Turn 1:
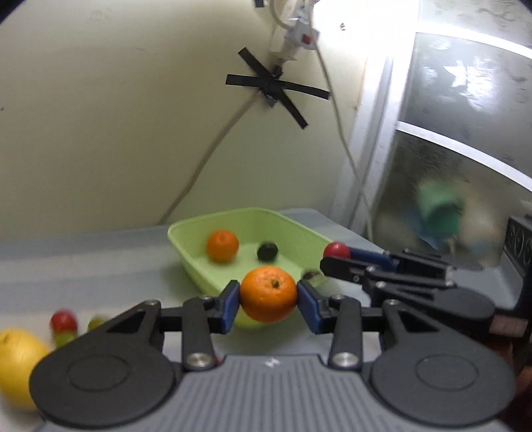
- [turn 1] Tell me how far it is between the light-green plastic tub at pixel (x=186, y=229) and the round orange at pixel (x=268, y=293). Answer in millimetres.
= 203
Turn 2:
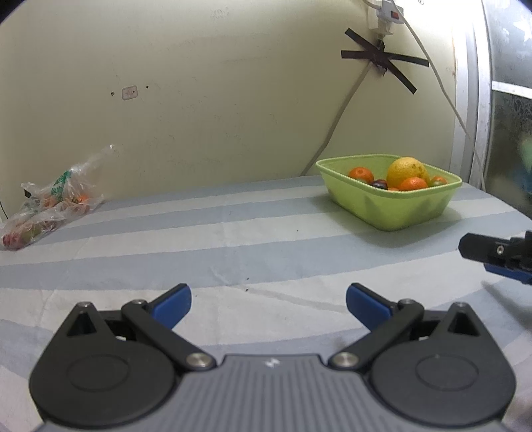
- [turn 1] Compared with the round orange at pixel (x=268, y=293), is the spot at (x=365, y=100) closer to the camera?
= No
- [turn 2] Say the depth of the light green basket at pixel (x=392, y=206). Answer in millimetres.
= 244
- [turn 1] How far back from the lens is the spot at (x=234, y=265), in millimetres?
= 329
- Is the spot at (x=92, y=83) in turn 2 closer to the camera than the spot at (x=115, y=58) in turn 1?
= No
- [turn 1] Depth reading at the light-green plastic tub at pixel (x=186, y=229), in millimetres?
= 305
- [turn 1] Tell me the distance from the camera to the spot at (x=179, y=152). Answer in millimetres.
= 374
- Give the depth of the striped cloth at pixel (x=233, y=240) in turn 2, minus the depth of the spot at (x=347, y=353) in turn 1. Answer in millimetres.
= 222
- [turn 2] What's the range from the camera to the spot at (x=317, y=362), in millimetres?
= 61
